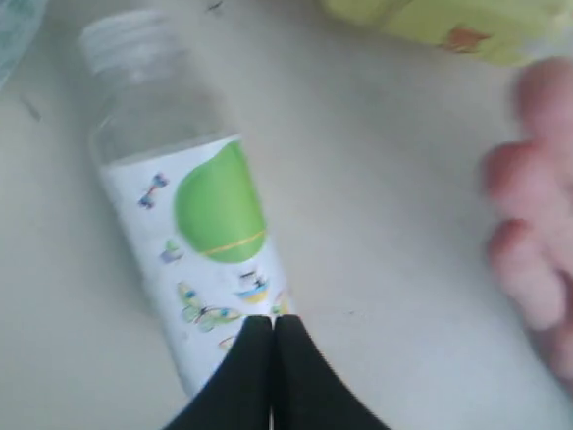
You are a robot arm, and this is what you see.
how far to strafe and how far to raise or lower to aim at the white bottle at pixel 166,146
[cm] Left 4.1 centimeters, up 3.3 centimeters.
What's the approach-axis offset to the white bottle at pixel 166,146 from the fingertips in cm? 8.8 centimeters.
